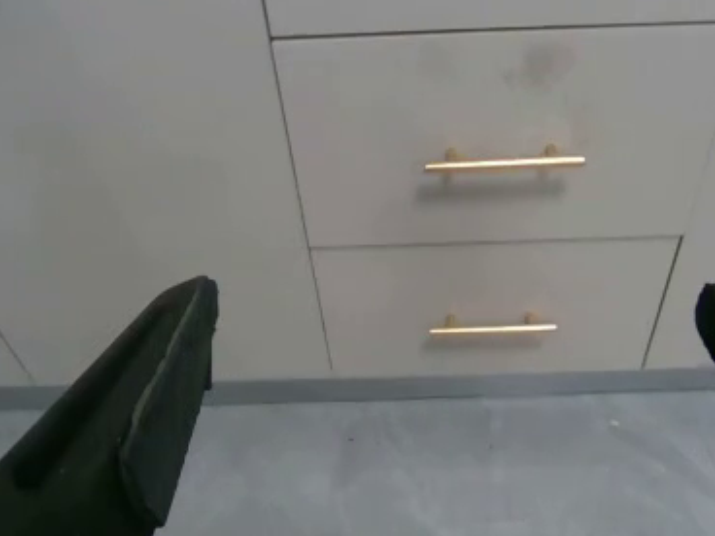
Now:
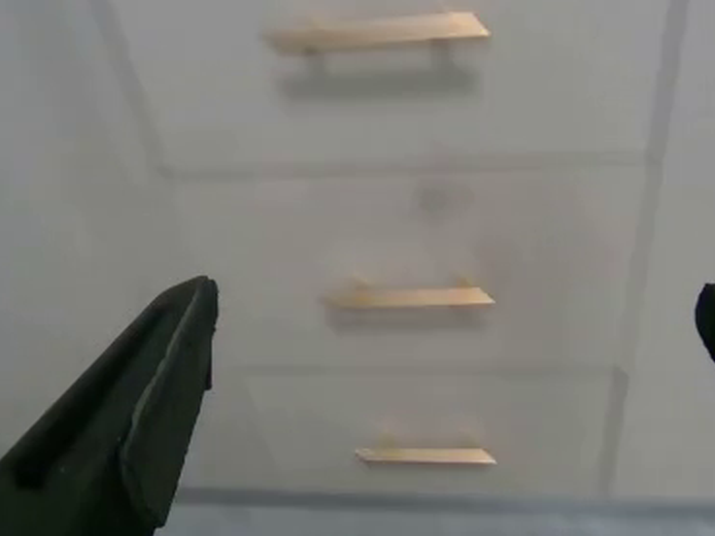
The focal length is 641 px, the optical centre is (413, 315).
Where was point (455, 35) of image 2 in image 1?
out of view
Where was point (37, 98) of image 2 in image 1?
out of view
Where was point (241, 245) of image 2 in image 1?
[346, 113]
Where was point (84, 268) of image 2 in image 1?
[174, 142]
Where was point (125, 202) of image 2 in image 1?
[232, 66]
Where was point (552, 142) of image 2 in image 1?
[663, 3]
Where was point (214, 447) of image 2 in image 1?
[277, 337]
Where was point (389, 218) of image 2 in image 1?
[497, 82]
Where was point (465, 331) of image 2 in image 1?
[548, 200]
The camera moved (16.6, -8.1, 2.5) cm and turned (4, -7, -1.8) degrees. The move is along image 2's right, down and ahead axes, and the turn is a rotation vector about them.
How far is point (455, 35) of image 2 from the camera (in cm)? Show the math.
Match in image 1: out of view, so can't triangulate
Depth by eye ≈ 42.2 cm
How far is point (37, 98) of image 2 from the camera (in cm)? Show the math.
Match in image 1: out of view, so can't triangulate
Depth by eye ≈ 49.0 cm
